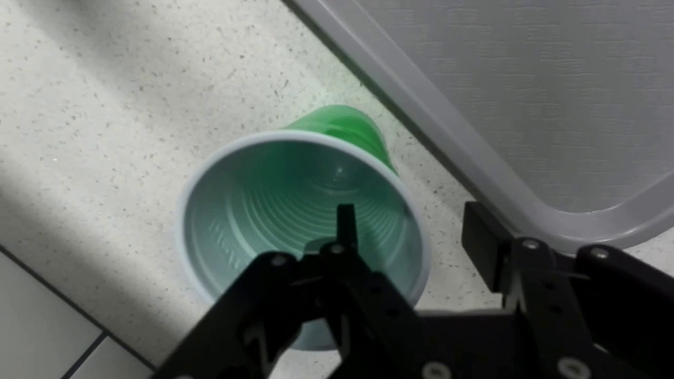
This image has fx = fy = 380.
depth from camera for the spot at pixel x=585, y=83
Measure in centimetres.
It's 20.9 centimetres away.
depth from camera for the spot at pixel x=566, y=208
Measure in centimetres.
It's 24.0 centimetres away.
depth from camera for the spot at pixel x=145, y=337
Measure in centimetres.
It's 33.7 centimetres away.
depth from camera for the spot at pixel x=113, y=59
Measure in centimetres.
It's 23.8 centimetres away.
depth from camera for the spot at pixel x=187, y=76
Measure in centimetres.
It's 23.7 centimetres away.
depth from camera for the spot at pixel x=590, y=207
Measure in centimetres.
It's 23.8 centimetres away.
